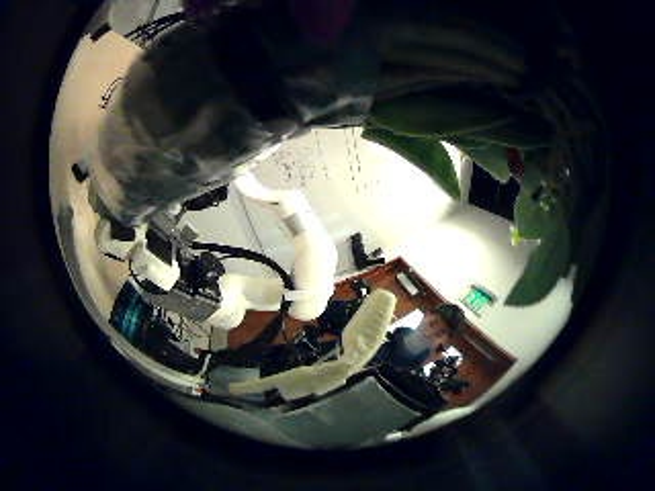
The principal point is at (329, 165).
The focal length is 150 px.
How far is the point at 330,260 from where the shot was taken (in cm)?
27.0

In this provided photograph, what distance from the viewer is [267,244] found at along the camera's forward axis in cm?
114.6

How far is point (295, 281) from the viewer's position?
24.8 cm

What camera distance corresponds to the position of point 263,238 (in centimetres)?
113.3

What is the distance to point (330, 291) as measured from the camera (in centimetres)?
25.2

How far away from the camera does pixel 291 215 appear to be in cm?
32.7

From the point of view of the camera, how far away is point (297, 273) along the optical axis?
0.834 ft
